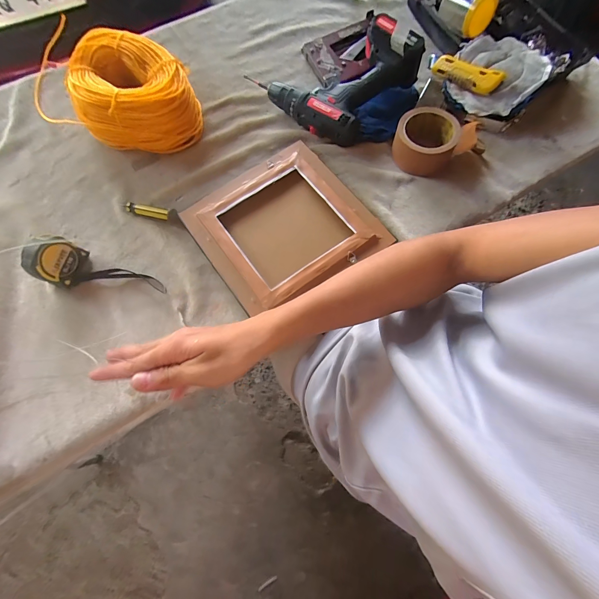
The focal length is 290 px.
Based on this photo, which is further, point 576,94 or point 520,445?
point 576,94

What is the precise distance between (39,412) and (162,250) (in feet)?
0.913

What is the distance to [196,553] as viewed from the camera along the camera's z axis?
970mm

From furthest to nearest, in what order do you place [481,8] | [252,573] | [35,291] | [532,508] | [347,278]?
[252,573] > [481,8] > [35,291] > [347,278] > [532,508]

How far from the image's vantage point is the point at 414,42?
1.571 ft

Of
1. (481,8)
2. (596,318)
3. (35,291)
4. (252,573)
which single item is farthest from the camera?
(252,573)

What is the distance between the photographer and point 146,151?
520mm

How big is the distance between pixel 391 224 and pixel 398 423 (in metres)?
0.310

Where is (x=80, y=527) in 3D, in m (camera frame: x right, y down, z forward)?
(-0.750, 0.783, 1.008)

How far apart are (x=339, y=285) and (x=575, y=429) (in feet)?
0.652

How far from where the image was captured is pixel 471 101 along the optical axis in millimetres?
511

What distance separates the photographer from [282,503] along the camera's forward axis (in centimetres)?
100.2

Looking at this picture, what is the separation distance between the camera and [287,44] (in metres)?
0.613

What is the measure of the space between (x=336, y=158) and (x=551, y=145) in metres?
0.367

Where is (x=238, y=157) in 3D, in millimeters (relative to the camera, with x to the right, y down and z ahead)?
(-110, -256, 532)

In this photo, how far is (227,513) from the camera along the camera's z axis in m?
1.004

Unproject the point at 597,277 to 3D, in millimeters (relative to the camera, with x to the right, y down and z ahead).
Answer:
(185, -13, 182)

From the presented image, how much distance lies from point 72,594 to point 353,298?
1.413 metres

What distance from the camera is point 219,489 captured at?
1.030 metres

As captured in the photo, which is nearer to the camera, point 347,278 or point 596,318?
point 596,318

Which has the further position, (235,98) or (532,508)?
(235,98)

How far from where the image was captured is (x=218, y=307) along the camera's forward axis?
44.2cm

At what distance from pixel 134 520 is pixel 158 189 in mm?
1108
